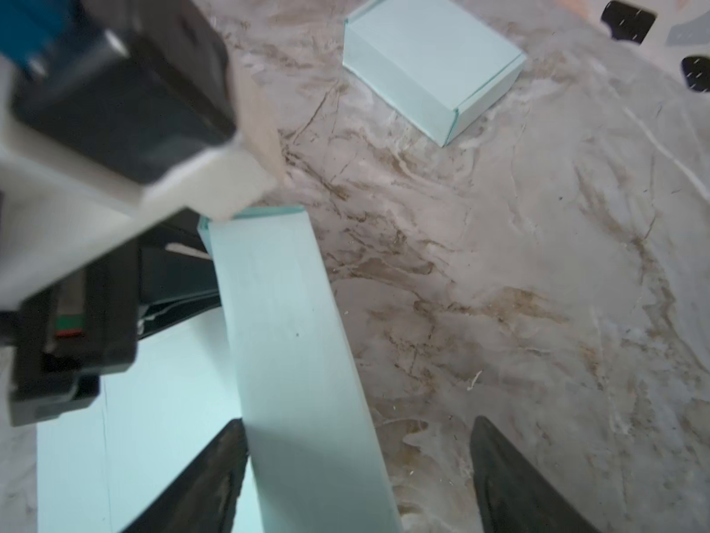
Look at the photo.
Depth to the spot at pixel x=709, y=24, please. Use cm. 30.8 cm.
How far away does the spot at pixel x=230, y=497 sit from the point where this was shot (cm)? 8.4 cm.
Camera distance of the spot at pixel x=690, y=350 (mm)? 235 mm.
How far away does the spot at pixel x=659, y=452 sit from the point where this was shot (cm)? 21.3 cm.
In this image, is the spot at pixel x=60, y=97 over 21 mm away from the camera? Yep.
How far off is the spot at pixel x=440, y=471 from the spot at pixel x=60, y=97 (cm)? 25.3 cm.
